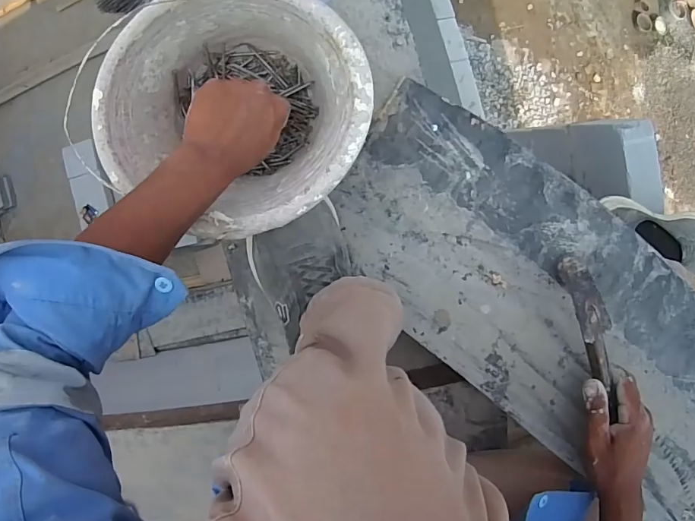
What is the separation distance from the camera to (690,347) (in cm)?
41.2

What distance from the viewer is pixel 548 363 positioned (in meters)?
0.47

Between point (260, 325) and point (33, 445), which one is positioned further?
point (260, 325)

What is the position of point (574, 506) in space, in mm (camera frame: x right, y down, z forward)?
(250, 254, 403)

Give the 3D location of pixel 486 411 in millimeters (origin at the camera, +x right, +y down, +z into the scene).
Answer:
(185, 194, 568)

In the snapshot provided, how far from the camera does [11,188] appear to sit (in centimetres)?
229.2

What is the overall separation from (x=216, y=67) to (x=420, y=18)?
1.35 m

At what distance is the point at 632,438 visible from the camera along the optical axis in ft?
1.17

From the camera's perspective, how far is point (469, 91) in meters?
1.54

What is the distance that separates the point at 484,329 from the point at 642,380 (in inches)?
7.83

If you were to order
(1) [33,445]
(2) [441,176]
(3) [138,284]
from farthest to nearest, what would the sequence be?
(2) [441,176], (3) [138,284], (1) [33,445]

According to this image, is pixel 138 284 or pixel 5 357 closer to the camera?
pixel 5 357

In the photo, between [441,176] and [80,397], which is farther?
[441,176]

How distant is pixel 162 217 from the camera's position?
352 mm

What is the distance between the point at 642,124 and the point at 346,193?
0.51m

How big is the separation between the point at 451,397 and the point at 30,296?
48.1cm

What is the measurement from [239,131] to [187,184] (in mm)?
72

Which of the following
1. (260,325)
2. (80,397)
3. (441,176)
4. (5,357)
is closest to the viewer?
(5,357)

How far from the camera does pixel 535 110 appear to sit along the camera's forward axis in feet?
16.01

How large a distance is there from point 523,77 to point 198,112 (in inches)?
209.63

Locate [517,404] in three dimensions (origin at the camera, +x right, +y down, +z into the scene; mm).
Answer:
(193, 157, 479)

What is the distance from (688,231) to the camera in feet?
1.90

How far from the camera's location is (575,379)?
0.46 meters
